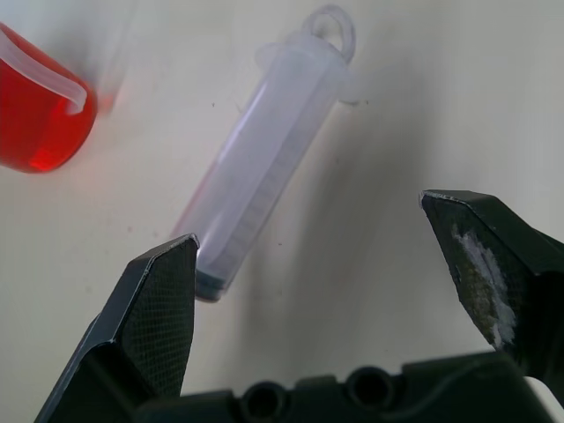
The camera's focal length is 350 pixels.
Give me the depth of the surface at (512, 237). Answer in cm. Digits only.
6.5
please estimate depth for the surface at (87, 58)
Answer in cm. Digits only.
23.8
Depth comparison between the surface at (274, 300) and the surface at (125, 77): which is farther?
surface at (125, 77)
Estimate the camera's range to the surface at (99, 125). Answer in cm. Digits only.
21.4
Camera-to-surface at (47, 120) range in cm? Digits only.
20.9
